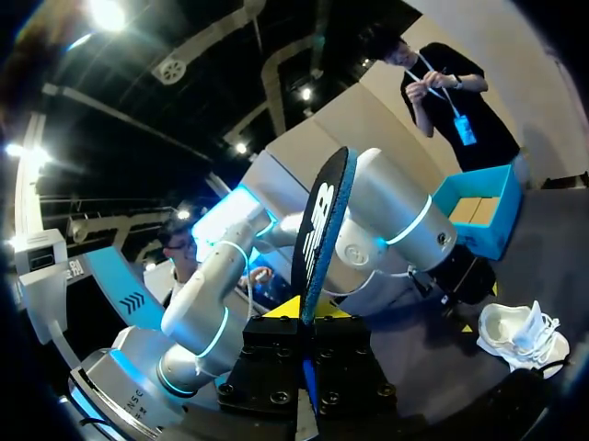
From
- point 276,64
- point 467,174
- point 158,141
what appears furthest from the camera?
point 276,64

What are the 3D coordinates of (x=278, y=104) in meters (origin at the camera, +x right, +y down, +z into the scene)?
(-0.772, -3.199, 4.331)

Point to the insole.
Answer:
(322, 231)

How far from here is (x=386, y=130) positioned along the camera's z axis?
192.7 centimetres

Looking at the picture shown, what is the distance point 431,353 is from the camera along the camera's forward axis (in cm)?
35.5

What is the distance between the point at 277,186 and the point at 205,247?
910 mm

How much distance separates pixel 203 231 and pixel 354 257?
1.646m

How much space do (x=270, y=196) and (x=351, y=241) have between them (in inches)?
66.57

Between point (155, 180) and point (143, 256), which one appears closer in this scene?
point (155, 180)

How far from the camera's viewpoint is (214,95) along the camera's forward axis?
3029 millimetres

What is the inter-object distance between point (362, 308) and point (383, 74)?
2.345 m

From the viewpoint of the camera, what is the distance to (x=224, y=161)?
15.982 feet

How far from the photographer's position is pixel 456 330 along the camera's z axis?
0.345m

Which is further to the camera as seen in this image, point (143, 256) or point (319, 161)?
point (143, 256)

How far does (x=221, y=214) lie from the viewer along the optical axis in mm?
1706

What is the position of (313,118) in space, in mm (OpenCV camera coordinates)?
(62, -1196, 1932)

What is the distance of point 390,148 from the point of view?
1948 millimetres

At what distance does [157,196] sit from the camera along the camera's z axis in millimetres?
4121
